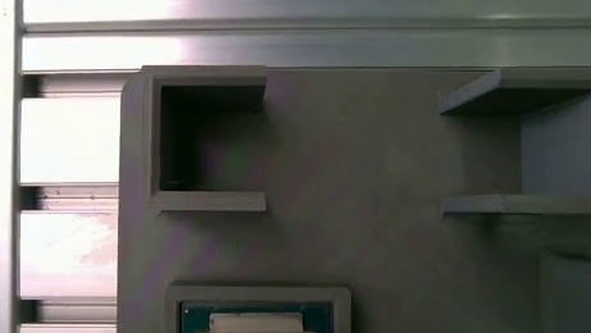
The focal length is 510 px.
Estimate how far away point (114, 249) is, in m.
0.179
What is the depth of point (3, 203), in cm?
18.0
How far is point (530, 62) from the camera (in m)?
0.177
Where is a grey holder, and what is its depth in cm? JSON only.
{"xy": [571, 112], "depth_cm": 14.4}
